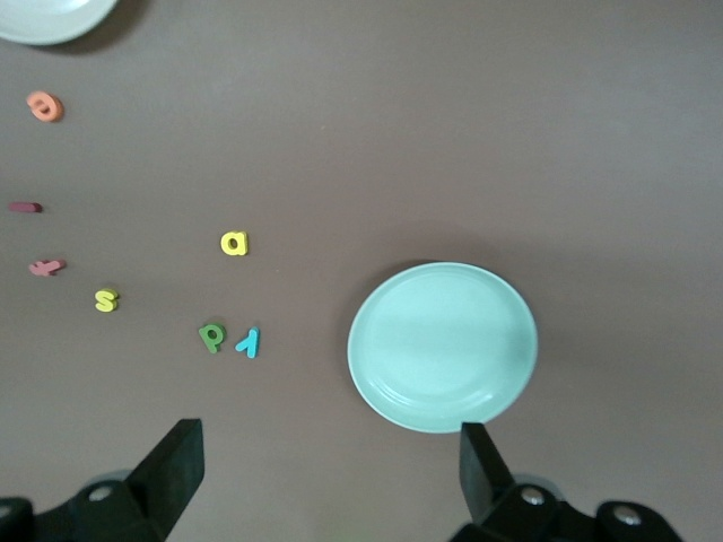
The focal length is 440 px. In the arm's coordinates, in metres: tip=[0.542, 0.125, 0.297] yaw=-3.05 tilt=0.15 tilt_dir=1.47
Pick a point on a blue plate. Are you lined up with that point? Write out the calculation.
Blue plate: at (443, 338)
Where the gripper would land: (359, 253)
Error right in the picture ≈ 0.091 m
Error up in the picture ≈ -0.095 m
Picture right, in the arm's axes = (cos(yaw), sin(yaw)) = (cos(-3.05), sin(-3.05)) = (-0.996, -0.091)
Picture up, in the arm's axes = (-sin(yaw), cos(yaw)) = (0.091, -0.996)
Move = error right · picture right + error up · picture up = 0.091 · (-0.996, -0.091) + (-0.095) · (0.091, -0.996) = (-0.099, 0.086) m
Target = tip + move = (0.542, 0.125) + (-0.099, 0.086) = (0.443, 0.211) m
Distance to move = √((-0.099)² + 0.086²) = 0.131 m
Lined up (within 0.02 m)? 0.131 ≥ 0.02, so no
